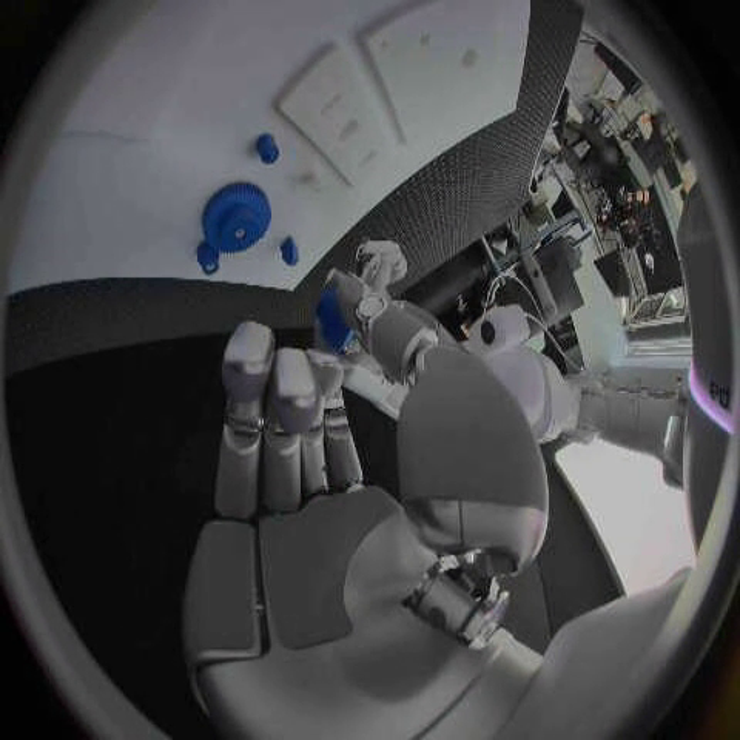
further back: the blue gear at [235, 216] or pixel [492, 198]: pixel [492, 198]
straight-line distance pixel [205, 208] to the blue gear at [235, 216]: 2.9 cm
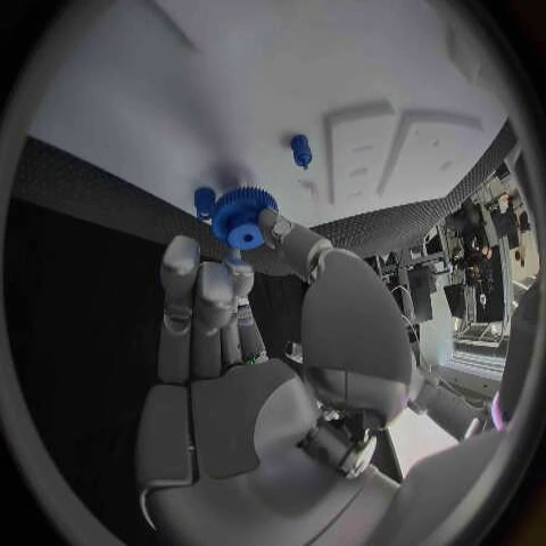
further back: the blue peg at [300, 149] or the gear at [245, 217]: the gear
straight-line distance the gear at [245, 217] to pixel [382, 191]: 17.8 cm
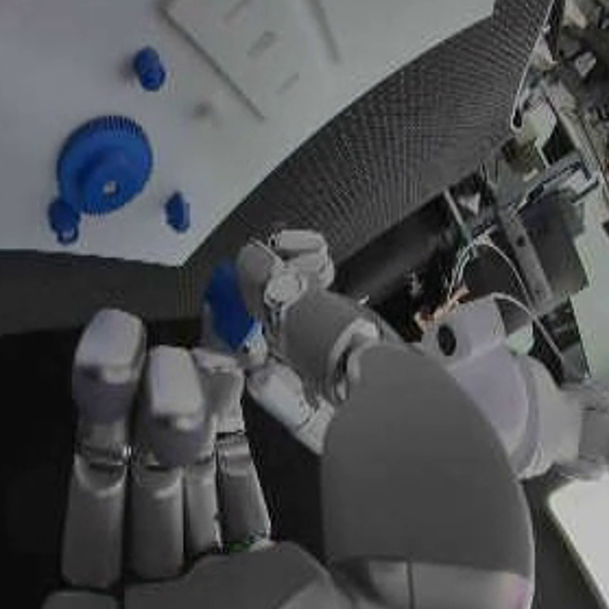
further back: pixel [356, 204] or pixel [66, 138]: pixel [356, 204]
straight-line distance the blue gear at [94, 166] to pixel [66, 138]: 2.3 cm
